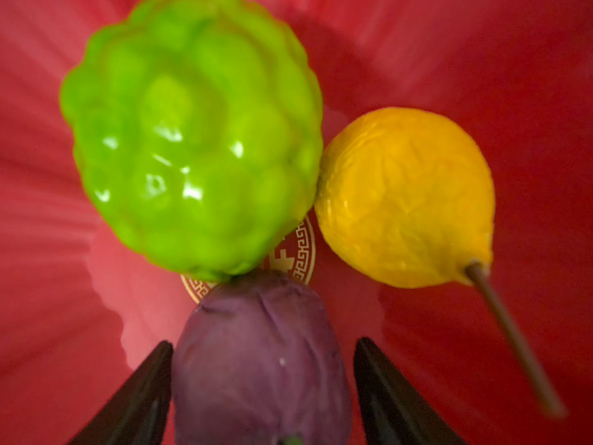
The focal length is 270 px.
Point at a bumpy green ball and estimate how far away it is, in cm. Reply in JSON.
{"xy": [191, 99], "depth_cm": 4.6}
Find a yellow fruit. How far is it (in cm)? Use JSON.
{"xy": [405, 191], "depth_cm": 6.3}
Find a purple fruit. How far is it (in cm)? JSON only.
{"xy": [260, 388], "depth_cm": 5.7}
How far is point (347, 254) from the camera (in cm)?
8.0
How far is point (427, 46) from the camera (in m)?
0.083
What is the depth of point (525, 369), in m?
0.042
